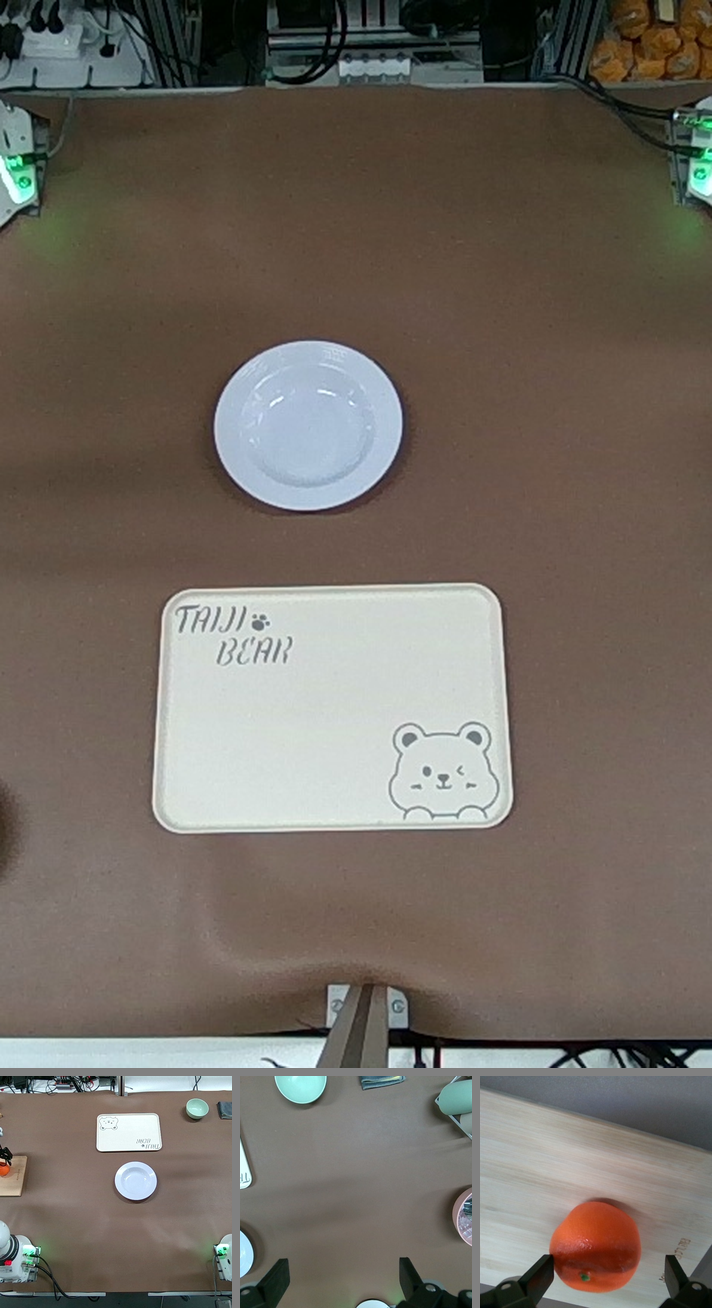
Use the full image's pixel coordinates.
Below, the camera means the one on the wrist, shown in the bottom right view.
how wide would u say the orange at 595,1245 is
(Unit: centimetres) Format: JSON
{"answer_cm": 7.2}
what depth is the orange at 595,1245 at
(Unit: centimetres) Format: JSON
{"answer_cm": 13.3}
